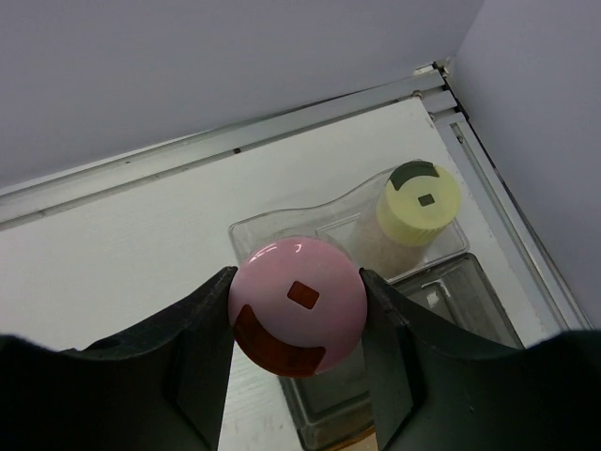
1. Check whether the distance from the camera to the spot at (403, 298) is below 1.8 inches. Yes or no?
no
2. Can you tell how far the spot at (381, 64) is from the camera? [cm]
I'd estimate 38.9 centimeters.
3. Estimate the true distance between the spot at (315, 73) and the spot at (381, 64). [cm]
7.6 centimeters or so.
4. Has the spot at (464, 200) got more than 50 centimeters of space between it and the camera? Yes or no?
no
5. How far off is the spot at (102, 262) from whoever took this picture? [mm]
328 millimeters or so.
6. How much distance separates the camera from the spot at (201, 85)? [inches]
Approximately 13.0 inches.
